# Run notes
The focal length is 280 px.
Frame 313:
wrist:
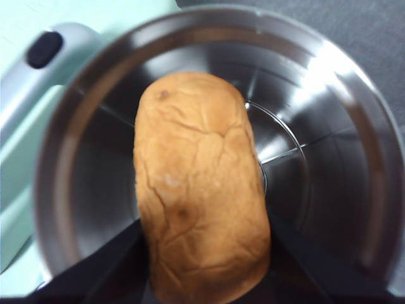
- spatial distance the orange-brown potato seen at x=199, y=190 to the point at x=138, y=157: 2.5 centimeters.
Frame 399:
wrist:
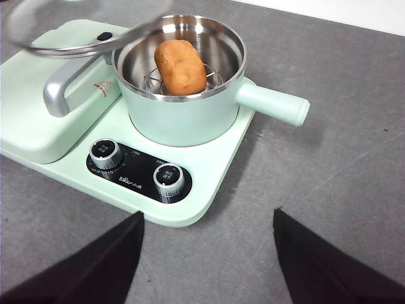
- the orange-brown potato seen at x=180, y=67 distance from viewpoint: 32.8 centimeters.
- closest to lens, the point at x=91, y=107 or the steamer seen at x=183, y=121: The steamer seen at x=183, y=121.
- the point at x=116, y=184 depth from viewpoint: 32.8 centimeters.
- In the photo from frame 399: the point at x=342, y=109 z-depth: 47.6 centimeters.
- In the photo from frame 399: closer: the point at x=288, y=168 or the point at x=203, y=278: The point at x=203, y=278.
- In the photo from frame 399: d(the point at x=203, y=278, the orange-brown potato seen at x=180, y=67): 24.1 centimeters.
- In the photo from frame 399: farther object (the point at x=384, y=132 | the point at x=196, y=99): The point at x=384, y=132.
